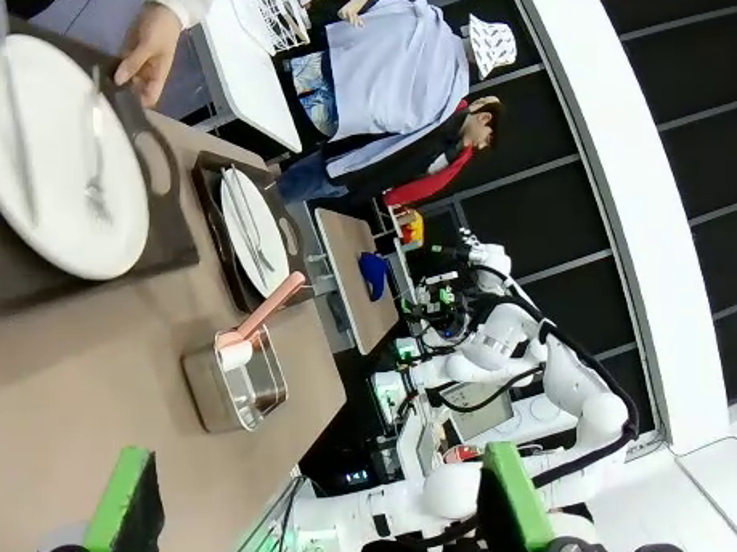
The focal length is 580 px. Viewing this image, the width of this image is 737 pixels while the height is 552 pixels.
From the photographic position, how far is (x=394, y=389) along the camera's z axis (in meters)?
2.27

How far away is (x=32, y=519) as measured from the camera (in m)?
0.36

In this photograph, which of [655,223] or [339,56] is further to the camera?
[655,223]

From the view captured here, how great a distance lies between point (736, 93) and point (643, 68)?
0.87 m

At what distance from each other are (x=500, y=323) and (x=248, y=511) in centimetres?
84.6

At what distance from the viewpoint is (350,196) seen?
2.68 m

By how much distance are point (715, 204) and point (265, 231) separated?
14.304 feet

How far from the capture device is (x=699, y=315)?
425.4cm

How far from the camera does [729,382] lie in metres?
4.28

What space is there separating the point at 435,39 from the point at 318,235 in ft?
2.88

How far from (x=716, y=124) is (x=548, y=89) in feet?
4.83

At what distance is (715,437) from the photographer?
4.26 m

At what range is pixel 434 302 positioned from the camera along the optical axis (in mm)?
1343

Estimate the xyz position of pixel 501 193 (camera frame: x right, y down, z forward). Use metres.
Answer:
(1.131, -0.698, 4.824)

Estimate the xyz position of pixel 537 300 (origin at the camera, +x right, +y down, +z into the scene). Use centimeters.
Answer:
(144.6, 20.5, 485.8)

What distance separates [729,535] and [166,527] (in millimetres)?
3937

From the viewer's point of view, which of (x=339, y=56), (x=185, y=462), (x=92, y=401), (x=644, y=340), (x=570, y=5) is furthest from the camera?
(x=644, y=340)

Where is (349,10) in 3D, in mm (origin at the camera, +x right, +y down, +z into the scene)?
(-58, -1021, 2087)

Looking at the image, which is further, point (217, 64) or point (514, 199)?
point (514, 199)

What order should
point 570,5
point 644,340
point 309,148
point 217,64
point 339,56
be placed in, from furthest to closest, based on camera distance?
point 644,340 > point 570,5 > point 309,148 > point 339,56 > point 217,64

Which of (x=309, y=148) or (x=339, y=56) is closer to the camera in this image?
(x=339, y=56)

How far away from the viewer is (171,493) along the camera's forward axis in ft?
1.79

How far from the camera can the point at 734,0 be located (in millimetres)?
3931
